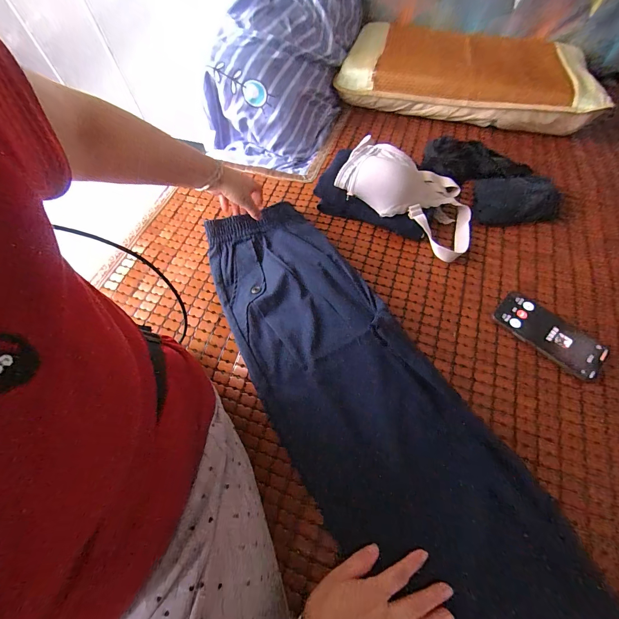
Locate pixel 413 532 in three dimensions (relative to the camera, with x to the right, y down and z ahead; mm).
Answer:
(126, 270, 365)

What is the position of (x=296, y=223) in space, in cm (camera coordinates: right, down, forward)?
(-2.6, -16.9, 59.1)

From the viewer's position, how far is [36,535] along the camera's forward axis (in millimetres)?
175

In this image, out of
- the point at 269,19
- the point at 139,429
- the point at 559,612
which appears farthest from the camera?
the point at 269,19

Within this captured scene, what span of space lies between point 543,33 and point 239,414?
52.96 inches

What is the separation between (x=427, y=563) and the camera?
351 mm

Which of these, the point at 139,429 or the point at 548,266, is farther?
the point at 548,266

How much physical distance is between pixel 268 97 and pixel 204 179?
337 mm

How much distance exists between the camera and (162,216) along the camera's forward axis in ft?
2.111

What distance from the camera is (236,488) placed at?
0.337 m

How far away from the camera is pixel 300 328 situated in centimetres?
49.9

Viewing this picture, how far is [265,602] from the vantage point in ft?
1.004

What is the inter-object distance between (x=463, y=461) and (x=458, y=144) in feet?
2.214

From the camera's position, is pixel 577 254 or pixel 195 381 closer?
pixel 195 381

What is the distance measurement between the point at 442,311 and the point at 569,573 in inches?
13.89

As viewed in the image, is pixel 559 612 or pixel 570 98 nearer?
pixel 559 612

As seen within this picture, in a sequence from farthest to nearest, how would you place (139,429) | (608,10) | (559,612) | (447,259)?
(608,10) > (447,259) > (559,612) > (139,429)

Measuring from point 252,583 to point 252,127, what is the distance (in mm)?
787

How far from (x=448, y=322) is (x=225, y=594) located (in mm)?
457

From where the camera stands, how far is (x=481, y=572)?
346 mm

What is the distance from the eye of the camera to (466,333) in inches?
19.61

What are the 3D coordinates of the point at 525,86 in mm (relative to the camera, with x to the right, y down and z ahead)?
(526, -545, 735)

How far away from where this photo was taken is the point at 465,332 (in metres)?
0.499
